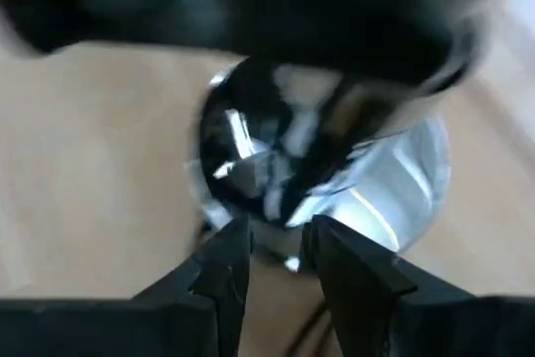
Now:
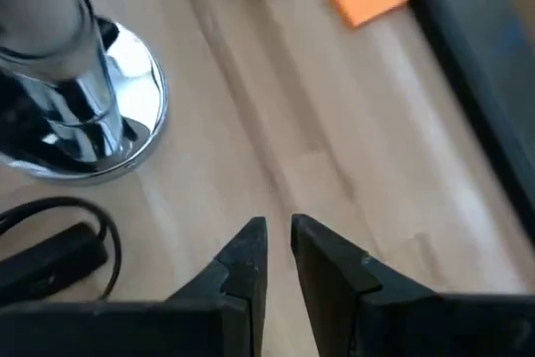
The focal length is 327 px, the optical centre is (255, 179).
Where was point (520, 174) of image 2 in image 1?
out of view
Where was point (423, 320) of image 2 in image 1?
on the gripper
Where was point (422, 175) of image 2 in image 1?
out of view
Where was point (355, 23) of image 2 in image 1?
out of view
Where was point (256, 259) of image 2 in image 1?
on the gripper
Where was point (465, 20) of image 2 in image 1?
out of view
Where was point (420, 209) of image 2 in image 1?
out of view
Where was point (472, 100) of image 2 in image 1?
out of view
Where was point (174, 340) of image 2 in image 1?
on the gripper
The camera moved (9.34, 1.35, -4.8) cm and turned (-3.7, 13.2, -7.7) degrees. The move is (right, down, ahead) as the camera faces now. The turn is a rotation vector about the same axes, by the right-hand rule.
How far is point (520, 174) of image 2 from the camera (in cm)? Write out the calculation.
Match in image 1: out of view, so can't triangulate
Depth by eye ≈ 25.5 cm
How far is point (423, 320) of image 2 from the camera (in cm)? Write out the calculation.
Match in image 1: it moves with the camera, so can't triangulate
Depth by eye ≈ 4.2 cm
